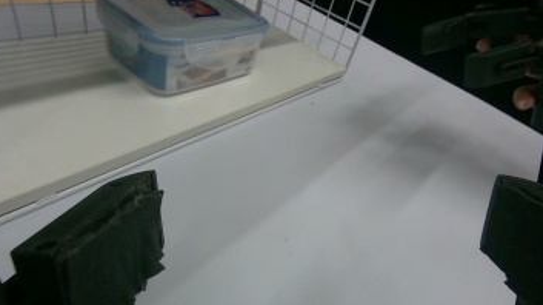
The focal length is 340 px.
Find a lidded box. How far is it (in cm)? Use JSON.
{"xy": [179, 36], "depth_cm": 23.9}
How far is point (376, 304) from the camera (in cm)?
20.1
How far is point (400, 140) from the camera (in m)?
0.351
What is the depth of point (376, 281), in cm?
21.3
